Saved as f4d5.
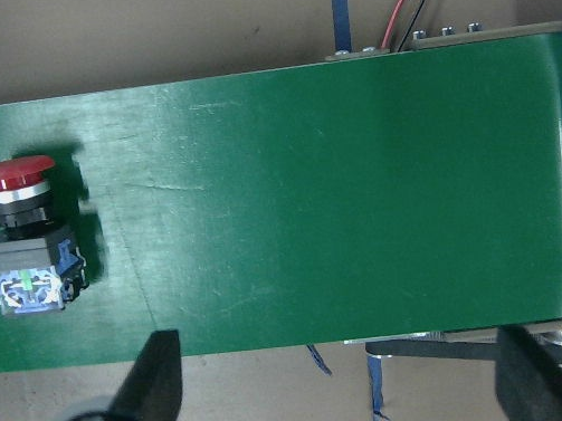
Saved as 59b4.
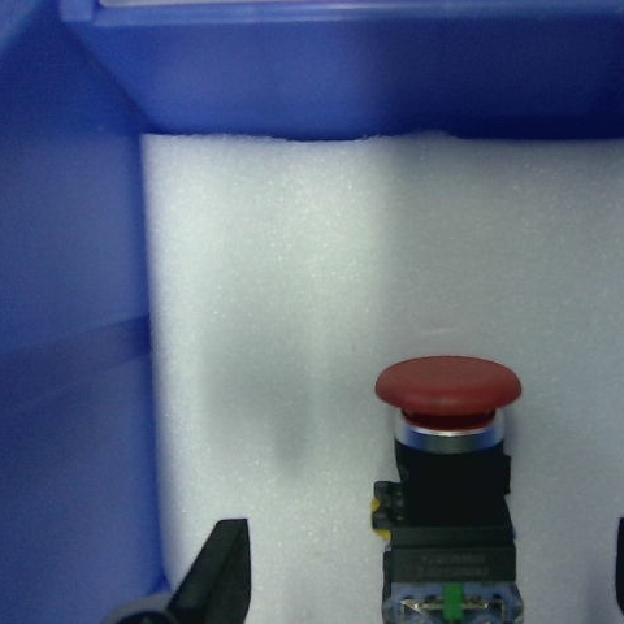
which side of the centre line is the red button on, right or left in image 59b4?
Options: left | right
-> right
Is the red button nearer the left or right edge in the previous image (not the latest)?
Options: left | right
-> left
